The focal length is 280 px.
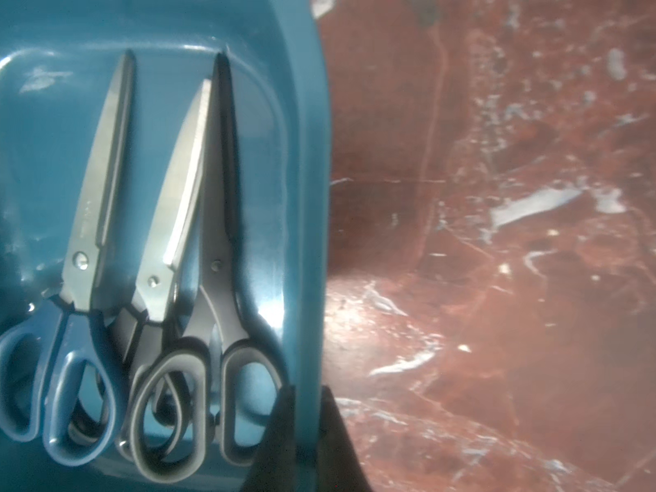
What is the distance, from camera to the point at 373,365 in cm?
14.4

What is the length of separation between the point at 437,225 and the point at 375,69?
63 mm

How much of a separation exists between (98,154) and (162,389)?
0.105 metres

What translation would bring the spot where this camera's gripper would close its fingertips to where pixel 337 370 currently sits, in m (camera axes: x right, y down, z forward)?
(0.013, 0.011, 0.050)

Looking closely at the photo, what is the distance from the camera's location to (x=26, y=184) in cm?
11.6

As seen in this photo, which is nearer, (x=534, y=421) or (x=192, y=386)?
(x=192, y=386)

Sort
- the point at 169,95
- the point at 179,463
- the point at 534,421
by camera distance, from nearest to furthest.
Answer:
1. the point at 169,95
2. the point at 179,463
3. the point at 534,421

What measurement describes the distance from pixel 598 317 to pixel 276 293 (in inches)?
5.70

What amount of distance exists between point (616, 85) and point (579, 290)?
0.076 m

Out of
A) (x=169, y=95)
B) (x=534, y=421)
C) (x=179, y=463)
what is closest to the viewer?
(x=169, y=95)

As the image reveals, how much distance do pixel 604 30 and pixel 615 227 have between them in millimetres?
68

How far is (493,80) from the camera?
0.107 meters

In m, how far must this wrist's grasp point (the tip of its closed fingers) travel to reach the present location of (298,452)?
0.026

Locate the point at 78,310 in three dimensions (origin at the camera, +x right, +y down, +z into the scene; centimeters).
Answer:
(-11.8, 2.8, 12.0)

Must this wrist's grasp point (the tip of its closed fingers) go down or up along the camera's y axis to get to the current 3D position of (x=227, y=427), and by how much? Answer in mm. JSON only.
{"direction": "down", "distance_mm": 34}

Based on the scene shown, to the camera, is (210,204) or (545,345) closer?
(210,204)

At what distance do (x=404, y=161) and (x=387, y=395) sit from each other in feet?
0.364

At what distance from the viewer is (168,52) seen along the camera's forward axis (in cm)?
10.4

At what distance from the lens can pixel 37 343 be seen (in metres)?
0.132

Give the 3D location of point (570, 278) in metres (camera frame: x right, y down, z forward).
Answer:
(0.104, 0.013, 0.130)

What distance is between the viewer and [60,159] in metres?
0.114

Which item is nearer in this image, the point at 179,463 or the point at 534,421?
the point at 179,463

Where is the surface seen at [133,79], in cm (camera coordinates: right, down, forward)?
(-8.1, -6.4, 10.7)

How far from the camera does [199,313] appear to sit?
4.84 inches

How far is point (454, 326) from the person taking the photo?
13.8 cm

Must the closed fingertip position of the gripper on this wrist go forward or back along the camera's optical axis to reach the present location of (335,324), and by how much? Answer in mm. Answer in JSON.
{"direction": "forward", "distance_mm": 42}

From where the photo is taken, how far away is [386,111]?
0.110 metres
